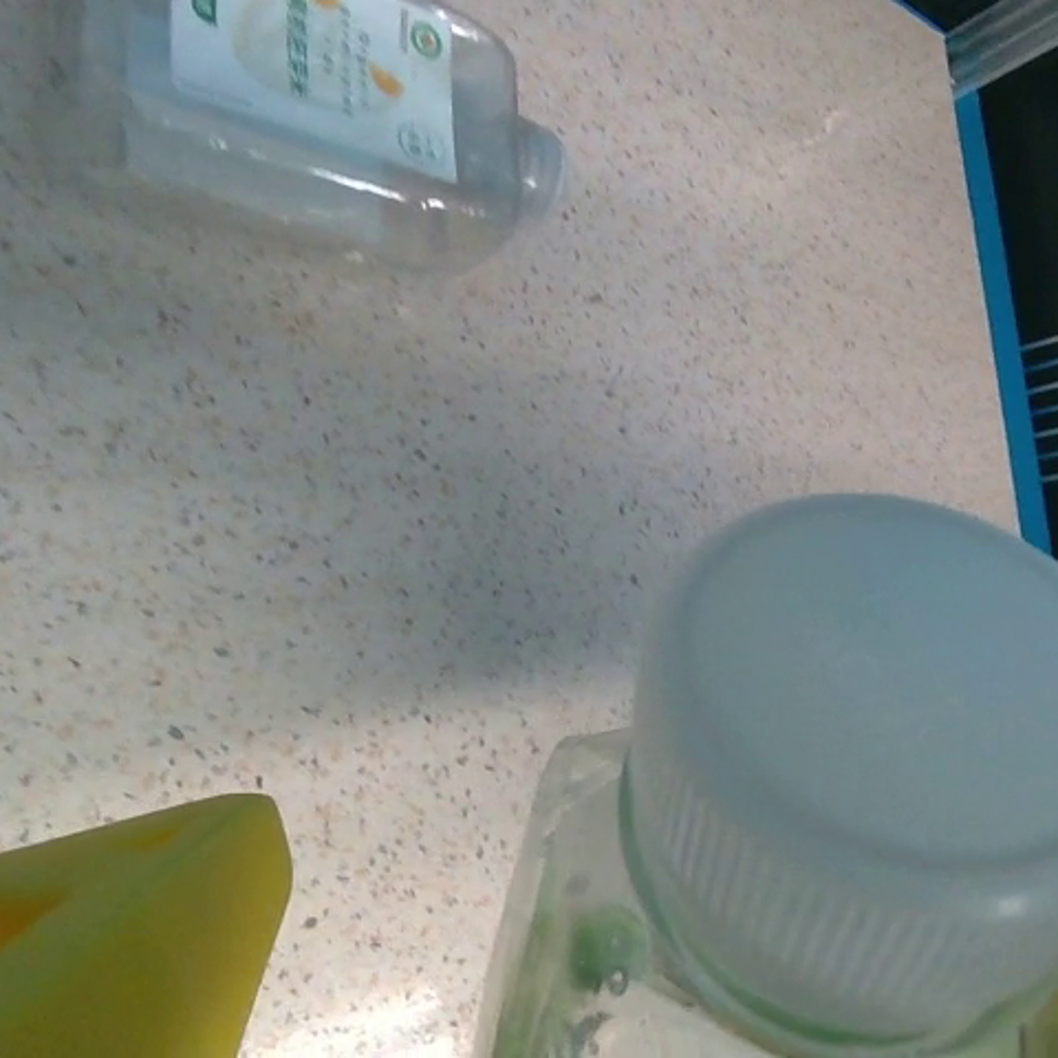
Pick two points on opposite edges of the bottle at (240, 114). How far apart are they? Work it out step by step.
Actual size ≈ 16.4 cm
Edges: (50, 92), (562, 153)
Size in the image = √((562 − 50)² + (153 − 92)²) = 516 px
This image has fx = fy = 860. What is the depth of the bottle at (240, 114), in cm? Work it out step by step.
Distance = focal length × actual size ÷ size in the image = 860 × 16.4 ÷ 516 = 27.3 cm
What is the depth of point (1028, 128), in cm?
69.8
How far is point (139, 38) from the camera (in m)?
0.225
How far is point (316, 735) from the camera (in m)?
0.279
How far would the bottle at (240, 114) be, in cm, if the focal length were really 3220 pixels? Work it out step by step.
Distance = focal length × actual size ÷ size in the image = 3220 × 16.4 ÷ 516 = 102.3 cm
